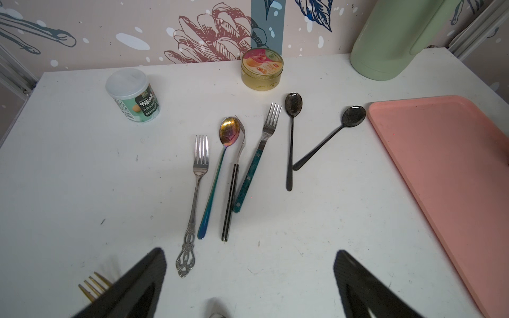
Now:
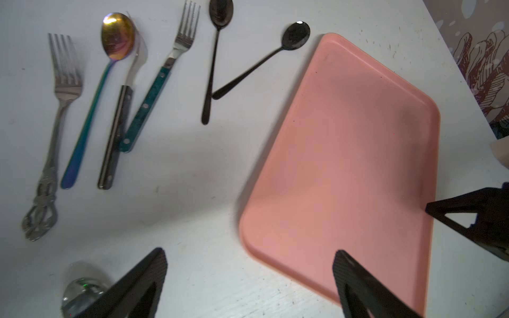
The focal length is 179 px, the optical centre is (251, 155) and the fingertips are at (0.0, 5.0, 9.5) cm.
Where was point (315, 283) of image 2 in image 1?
out of view
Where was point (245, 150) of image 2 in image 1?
[323, 212]
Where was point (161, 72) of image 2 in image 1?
[257, 153]
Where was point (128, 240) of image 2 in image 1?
[241, 285]
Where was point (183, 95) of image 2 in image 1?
[272, 168]
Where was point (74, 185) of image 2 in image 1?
[205, 236]
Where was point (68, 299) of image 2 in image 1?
out of view
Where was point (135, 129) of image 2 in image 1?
[243, 195]
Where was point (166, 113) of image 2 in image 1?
[261, 182]
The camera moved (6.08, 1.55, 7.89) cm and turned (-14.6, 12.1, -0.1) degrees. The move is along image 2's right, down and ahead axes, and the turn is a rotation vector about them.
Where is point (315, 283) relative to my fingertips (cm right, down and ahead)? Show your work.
Same point in image 1: out of view, so can't triangulate
Estimated depth ≈ 21.7 cm
Right of the camera ≈ 7.7 cm
Down from the camera ≈ 14.6 cm
From the fingertips = (right, down, depth) - fingertips = (7.7, 14.6, 21.7) - (0.0, 5.0, 9.5) = (7.7, 9.6, 12.2) cm
Between the fingers? no
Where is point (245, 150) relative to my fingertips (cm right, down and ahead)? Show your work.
Same point in image 1: (323, 212)
Lens distortion: small
With the camera's turn undone = (323, 212) rotated by (14.6, -12.1, 0.1) degrees = (280, 163)
Disparity in x = 280 - 245 = 35 px
Pixels from centre = 280 - 251 = 29 px
Depth = (focal length · move right - pixels from centre · move ahead) / disparity = (179 · 6.08 - 29 · 7.89) / 35 = (1088.32 - 228.81) / 35 = 859.51 / 35 = 24.6 cm
Right of the camera = (x - centre x) · depth / focal length = (245 - 251) · 24.6 / 179 = -0.8 cm
Down from the camera = (y - centre y) · depth / focal length = (150 - 155) · 24.6 / 179 = -0.7 cm
From the fingertips = (right, down, depth) - fingertips = (-0.8, -0.7, 24.6) - (0.0, 5.0, 9.5) = (-0.8, -5.7, 15.1) cm
Between the fingers? no
